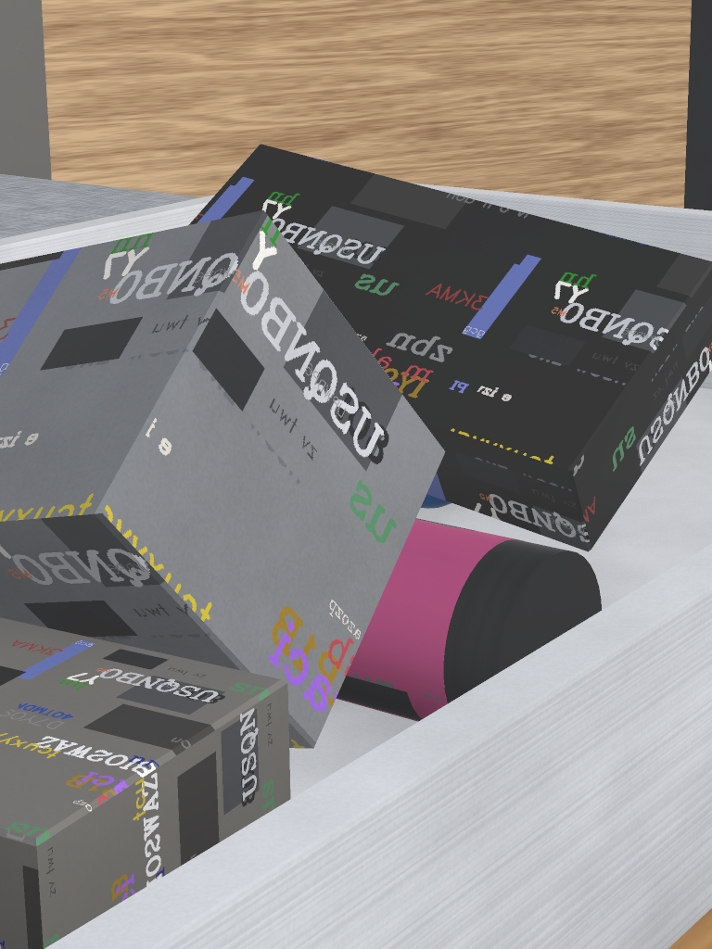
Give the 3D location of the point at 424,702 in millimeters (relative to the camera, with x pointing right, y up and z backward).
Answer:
(16, -55, -469)

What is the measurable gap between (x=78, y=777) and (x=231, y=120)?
4.128 metres

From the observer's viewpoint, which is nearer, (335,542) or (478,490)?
(335,542)

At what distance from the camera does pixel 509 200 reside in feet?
2.769

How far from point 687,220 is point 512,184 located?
403.1 cm

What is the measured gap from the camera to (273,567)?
1.190ft

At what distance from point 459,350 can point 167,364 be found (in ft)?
0.783

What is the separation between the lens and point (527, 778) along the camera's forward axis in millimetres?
328

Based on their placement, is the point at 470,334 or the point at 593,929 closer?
the point at 593,929

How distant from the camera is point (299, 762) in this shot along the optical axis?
1.544ft

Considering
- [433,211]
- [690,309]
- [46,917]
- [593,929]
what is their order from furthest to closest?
[433,211] → [690,309] → [593,929] → [46,917]

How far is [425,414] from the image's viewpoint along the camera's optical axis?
1.854 feet

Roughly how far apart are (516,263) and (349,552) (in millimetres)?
236

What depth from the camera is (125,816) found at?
28.9 cm

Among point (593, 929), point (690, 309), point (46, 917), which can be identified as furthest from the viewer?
point (690, 309)

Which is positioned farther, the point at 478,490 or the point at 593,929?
the point at 478,490

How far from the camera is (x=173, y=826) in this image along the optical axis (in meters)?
0.301

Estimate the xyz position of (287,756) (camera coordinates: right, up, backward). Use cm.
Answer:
(-1.1, -4.8, -32.9)

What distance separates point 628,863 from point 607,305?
0.244 meters

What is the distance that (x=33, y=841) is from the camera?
27.2 cm

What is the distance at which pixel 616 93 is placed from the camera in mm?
4875

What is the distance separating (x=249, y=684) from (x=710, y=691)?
107 millimetres

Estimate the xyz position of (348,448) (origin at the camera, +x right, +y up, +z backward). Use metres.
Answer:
(-0.002, 0.005, -0.382)
